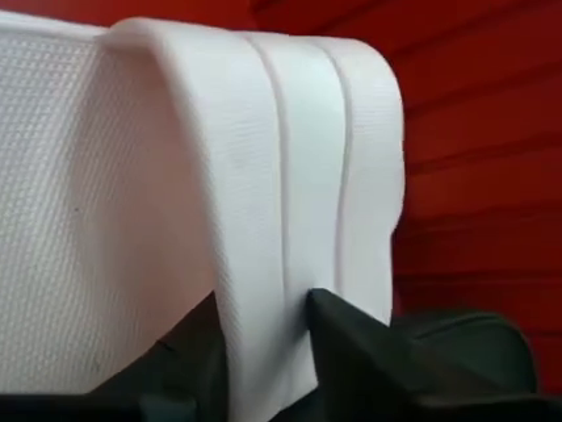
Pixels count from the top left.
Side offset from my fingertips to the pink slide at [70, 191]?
5.1 cm to the left.
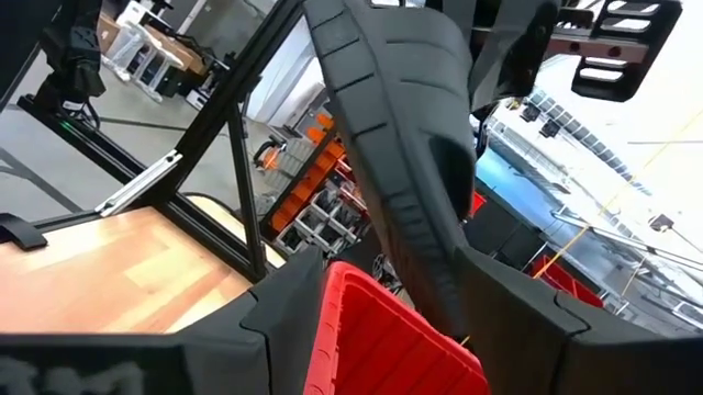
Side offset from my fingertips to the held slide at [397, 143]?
0.4 cm to the right.
